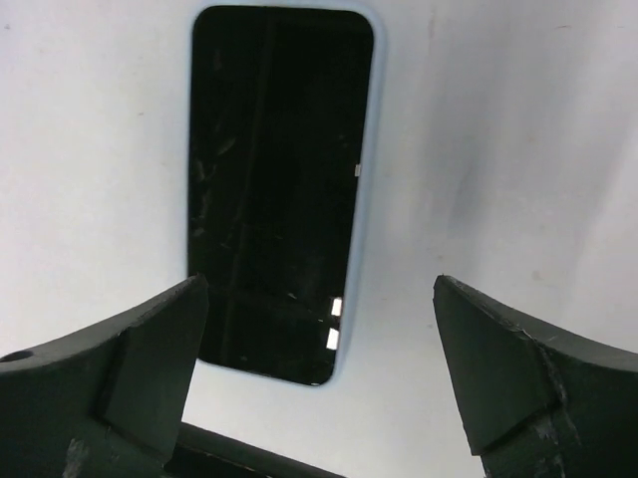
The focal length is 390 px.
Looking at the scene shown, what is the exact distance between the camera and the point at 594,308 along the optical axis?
155mm

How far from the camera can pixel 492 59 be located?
0.142 m

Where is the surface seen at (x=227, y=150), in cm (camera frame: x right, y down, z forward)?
(-4.2, -4.0, 17.2)

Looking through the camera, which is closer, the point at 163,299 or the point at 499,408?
the point at 499,408

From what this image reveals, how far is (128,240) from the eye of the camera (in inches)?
7.66

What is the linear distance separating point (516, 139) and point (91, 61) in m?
0.186

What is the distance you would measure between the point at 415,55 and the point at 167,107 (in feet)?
0.353

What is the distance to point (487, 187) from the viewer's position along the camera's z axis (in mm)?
153

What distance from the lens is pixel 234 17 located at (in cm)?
15.7

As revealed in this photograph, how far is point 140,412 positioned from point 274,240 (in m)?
0.095

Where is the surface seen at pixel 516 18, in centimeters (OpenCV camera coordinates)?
(6.9, -8.0, 13.7)

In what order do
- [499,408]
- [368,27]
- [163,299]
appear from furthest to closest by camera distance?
[368,27] > [163,299] > [499,408]

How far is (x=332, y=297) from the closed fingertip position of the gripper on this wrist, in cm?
3.0

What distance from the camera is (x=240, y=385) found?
0.659ft

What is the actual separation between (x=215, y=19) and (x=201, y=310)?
118mm

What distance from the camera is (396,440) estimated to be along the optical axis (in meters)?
0.189

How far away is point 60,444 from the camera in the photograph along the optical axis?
69mm

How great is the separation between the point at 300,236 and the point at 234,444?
0.127m

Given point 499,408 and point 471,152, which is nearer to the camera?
point 499,408

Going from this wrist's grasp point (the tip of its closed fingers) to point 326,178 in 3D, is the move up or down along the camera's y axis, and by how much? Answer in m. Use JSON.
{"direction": "up", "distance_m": 0.043}

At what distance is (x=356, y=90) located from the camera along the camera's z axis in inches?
6.07

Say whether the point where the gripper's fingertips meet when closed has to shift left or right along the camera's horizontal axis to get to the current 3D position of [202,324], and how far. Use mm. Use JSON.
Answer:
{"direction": "left", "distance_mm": 44}

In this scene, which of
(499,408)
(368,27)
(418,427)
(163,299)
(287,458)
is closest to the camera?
(499,408)

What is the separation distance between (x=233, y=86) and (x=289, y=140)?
33 millimetres

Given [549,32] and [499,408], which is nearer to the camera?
[499,408]

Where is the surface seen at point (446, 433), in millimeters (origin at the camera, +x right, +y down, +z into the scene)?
(58, 91, 182)

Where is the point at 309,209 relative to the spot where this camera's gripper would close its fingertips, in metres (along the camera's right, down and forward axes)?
(-0.005, -0.031, 0.021)
